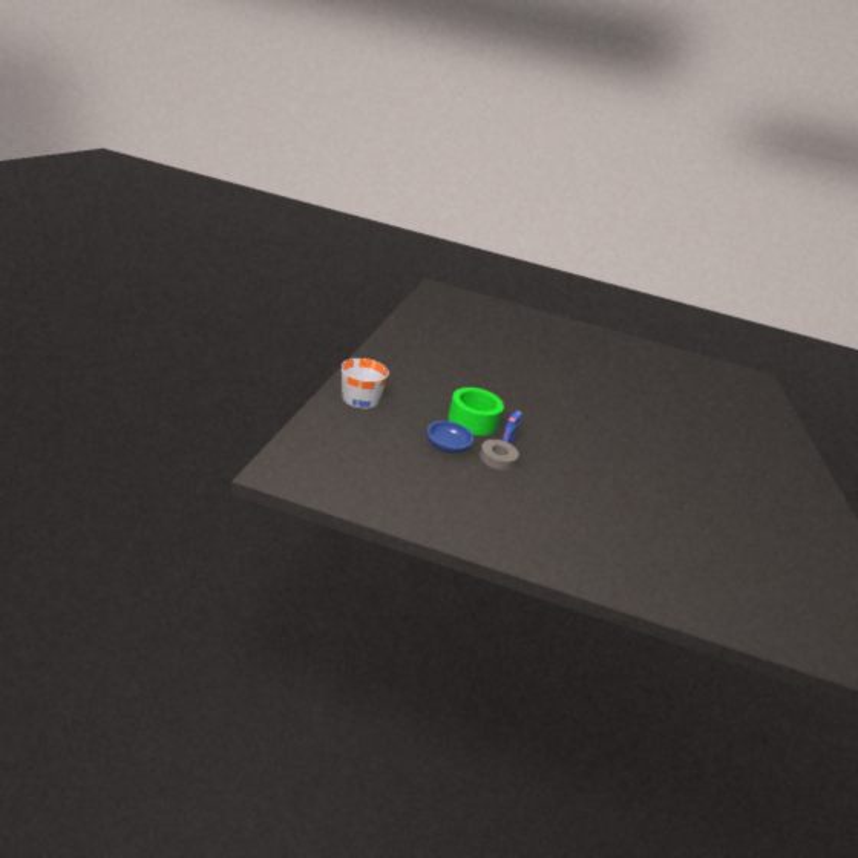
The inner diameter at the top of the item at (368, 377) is 0.09 m.
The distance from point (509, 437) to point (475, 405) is 0.13 m.
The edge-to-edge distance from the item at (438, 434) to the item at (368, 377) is 0.12 m.
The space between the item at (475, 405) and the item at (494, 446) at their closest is 0.04 m.
